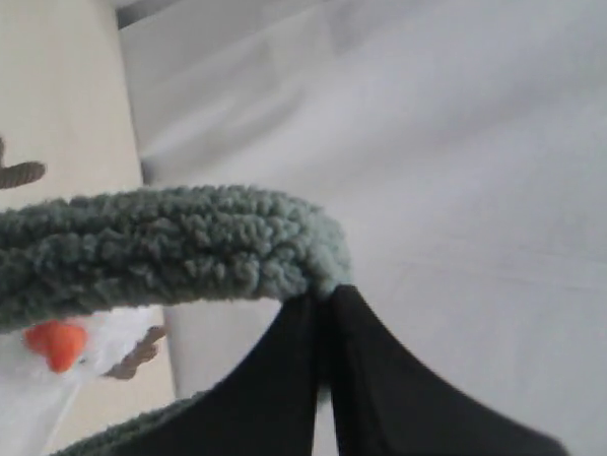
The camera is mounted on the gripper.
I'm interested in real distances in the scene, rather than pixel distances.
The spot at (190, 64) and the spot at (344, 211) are 30.4 cm apart.
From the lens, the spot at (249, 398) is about 7.1 cm away.
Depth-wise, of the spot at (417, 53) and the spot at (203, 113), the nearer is the spot at (417, 53).
